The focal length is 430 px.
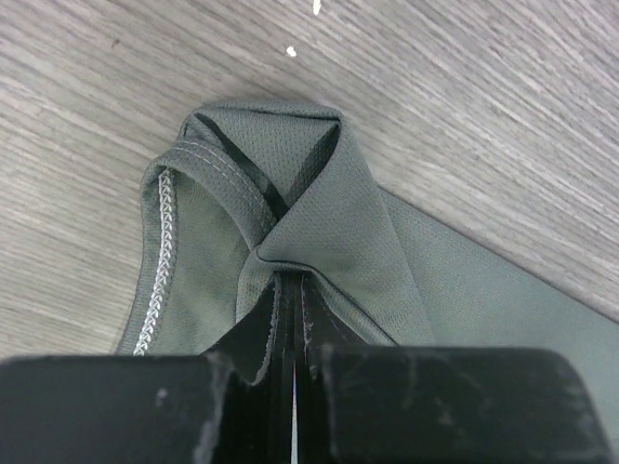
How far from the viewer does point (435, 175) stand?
0.15 meters

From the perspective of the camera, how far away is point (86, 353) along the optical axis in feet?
0.49

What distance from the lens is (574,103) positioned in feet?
0.50

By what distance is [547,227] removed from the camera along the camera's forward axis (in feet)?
0.55

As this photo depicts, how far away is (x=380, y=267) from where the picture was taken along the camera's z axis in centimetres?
15.5

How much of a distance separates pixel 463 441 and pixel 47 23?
0.449 ft

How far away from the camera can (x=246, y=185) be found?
5.25 inches

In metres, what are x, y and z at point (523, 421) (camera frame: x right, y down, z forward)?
(0.016, 0.014, 0.031)

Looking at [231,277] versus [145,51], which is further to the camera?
[231,277]

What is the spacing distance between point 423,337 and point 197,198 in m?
0.10

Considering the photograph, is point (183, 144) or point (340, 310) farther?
point (340, 310)

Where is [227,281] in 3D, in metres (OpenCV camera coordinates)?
(-0.029, 0.018, 0.150)

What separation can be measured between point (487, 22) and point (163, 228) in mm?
123

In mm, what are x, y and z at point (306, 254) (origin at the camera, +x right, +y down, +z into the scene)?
(-1, 8, 144)

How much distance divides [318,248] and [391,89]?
0.06 m

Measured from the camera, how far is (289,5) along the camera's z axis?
0.12 m

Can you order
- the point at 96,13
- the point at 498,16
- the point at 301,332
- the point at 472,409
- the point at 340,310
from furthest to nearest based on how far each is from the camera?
the point at 340,310
the point at 498,16
the point at 96,13
the point at 301,332
the point at 472,409

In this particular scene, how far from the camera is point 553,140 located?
15.5cm

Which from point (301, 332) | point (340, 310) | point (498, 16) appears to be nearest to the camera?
point (301, 332)

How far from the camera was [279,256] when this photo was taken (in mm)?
142

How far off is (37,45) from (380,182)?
0.361 feet

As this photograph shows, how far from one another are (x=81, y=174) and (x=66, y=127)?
1.4 centimetres

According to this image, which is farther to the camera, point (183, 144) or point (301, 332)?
point (183, 144)
